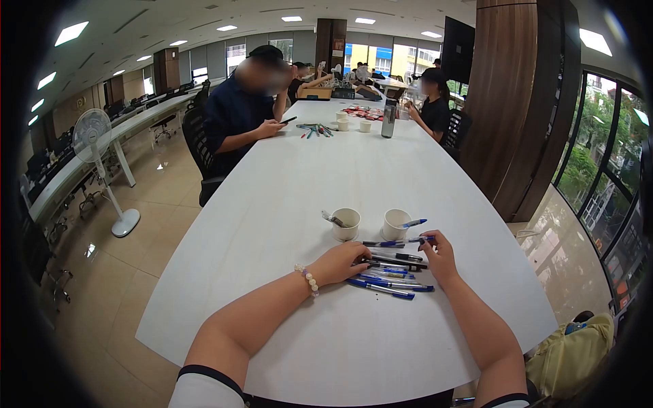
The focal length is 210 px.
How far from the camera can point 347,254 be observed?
38.6 cm

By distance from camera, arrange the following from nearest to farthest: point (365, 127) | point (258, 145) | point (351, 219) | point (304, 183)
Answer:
1. point (351, 219)
2. point (304, 183)
3. point (258, 145)
4. point (365, 127)

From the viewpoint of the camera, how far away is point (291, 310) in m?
0.313

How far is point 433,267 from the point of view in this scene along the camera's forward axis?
37.1 cm

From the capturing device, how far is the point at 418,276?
1.312ft

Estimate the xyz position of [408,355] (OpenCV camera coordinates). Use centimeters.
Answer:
(12.2, 28.1, 25.5)

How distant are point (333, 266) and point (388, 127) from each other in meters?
0.845

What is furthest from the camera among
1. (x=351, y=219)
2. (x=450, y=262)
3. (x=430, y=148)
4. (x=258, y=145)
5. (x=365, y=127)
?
(x=365, y=127)

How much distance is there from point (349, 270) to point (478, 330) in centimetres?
28.4

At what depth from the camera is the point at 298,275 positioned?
34.2 centimetres

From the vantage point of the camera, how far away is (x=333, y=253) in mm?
390

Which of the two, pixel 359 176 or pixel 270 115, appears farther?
pixel 270 115

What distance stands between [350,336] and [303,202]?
39.1 centimetres

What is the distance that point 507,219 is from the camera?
1440 mm

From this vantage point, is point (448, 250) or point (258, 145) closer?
point (448, 250)

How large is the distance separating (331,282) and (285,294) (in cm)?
9.6

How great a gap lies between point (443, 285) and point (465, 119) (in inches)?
66.03

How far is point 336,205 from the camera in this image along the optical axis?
1.954 ft

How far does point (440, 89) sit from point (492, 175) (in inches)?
30.58

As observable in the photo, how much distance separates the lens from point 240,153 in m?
1.191

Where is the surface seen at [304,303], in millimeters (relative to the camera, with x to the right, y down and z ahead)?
(-61, 215, 348)

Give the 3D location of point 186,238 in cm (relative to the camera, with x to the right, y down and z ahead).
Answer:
(-38.9, 12.8, 42.7)

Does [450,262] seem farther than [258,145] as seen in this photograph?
No
